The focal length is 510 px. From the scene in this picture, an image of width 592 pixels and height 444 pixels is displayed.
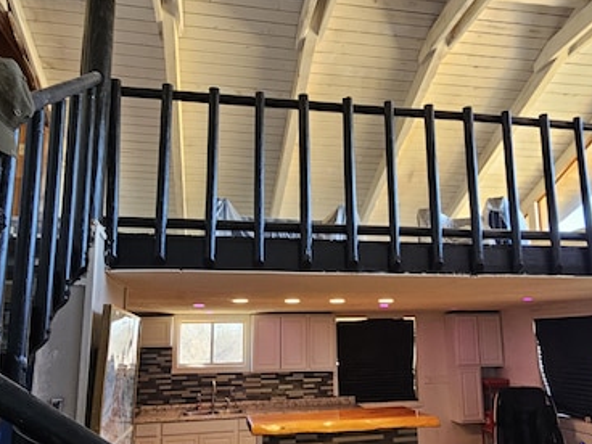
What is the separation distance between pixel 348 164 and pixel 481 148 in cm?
384

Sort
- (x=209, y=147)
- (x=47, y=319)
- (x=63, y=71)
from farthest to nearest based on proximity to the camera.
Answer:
(x=63, y=71) > (x=209, y=147) > (x=47, y=319)

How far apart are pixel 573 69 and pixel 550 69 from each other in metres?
0.60

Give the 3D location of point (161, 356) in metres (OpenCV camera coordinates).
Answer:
(-1.61, 1.63, 6.30)

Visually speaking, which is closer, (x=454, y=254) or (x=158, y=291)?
(x=454, y=254)

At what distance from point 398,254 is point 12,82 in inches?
82.2

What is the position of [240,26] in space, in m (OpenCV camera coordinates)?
(-0.52, -1.88, 4.99)

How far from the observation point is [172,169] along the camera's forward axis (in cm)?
617

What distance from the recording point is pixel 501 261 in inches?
116

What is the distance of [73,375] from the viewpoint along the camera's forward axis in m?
1.80

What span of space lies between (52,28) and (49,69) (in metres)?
0.58

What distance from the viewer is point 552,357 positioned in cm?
565

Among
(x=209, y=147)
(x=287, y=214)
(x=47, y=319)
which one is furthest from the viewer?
(x=287, y=214)

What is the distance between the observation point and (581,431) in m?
5.03

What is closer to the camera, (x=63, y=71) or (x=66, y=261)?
(x=66, y=261)

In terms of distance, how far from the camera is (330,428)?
413cm

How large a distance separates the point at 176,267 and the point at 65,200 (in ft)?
3.34

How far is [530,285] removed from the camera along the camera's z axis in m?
3.49

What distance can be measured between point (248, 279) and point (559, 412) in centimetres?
441

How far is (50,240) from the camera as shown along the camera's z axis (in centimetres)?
143

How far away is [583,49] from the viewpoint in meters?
5.18

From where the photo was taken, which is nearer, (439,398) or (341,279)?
(341,279)

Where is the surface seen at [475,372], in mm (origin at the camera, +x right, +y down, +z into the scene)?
(2319, 1939, 6481)
